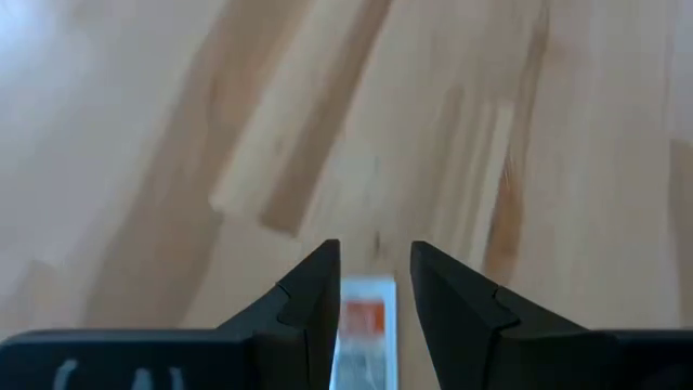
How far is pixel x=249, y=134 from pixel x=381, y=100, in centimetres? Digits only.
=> 7.2
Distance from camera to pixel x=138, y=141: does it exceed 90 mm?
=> Yes
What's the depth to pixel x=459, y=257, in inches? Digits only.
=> 6.6
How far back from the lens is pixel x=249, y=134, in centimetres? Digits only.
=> 17.5
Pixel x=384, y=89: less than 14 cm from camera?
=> No
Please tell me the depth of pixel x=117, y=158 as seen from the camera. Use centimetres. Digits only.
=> 16.5
